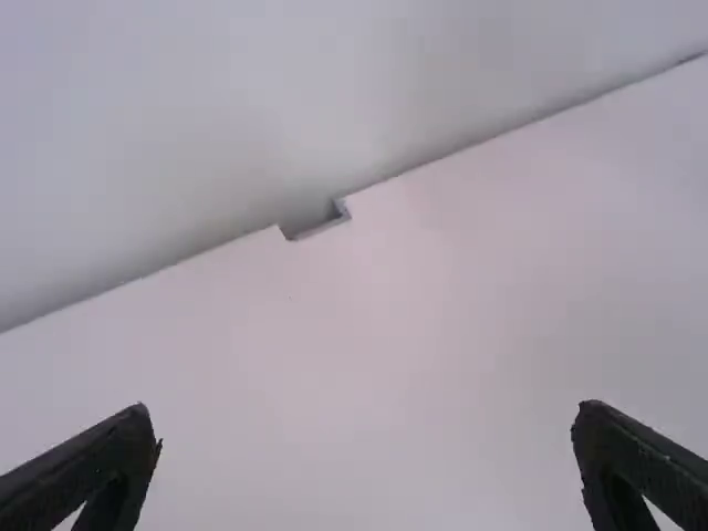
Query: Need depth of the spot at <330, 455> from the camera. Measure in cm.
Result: The camera's distance to the spot at <330, 455> comes out to 27.7 centimetres.
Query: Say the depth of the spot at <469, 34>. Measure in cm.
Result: The spot at <469, 34> appears at a camera distance of 39.9 centimetres.
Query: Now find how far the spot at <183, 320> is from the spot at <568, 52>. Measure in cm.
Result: The real-world distance between the spot at <568, 52> and the spot at <183, 320> is approximately 48.2 centimetres.
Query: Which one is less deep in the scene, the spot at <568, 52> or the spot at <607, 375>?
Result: Between the spot at <568, 52> and the spot at <607, 375>, the one that comes first in depth is the spot at <607, 375>.
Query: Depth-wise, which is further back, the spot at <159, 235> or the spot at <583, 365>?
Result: Between the spot at <159, 235> and the spot at <583, 365>, the more distant from the lens is the spot at <159, 235>.
